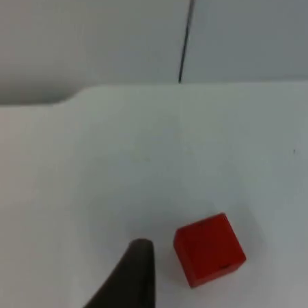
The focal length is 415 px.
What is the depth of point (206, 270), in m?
0.37
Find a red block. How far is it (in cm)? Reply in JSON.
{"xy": [209, 249], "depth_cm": 37.9}
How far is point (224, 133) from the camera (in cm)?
50.9
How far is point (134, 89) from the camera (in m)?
0.54
